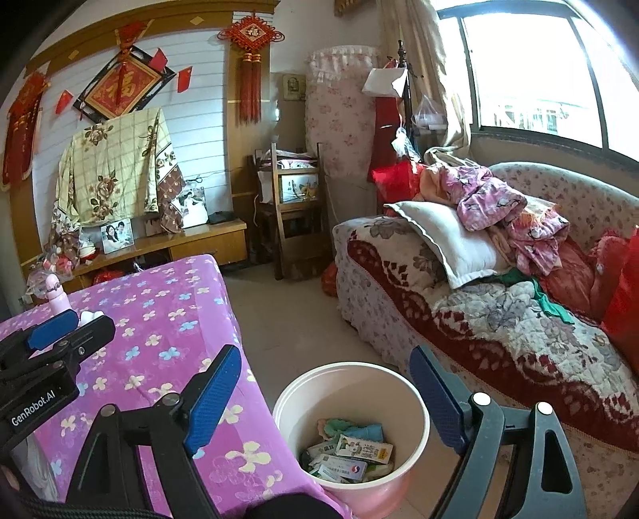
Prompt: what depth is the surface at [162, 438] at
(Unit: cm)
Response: Approx. 5.2 centimetres

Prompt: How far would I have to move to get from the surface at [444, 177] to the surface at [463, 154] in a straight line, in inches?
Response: Approx. 22.4 inches

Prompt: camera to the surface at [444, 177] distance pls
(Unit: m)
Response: Approx. 0.843 metres

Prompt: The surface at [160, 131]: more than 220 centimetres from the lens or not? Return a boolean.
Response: False

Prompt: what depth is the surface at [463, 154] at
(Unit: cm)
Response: Approx. 114.2 centimetres

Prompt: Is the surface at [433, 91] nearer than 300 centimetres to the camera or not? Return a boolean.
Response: True

